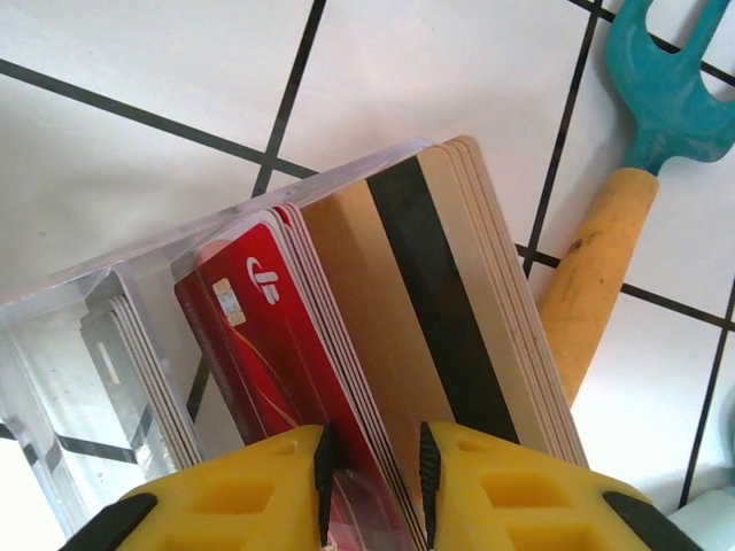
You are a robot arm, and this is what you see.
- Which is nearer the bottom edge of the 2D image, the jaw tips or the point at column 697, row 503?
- The point at column 697, row 503 is closer to the bottom edge than the jaw tips.
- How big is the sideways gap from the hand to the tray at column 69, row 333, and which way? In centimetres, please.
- It comes to 9.0 centimetres left.
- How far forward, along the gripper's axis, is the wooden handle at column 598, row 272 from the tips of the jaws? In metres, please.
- Roughly 0.070 metres ahead of the tips.
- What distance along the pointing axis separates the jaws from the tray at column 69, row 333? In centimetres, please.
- 4.4 centimetres in the pointing direction.
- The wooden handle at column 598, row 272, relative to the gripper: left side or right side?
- Confirmed: right.
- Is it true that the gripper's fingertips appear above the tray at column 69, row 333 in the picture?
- No.
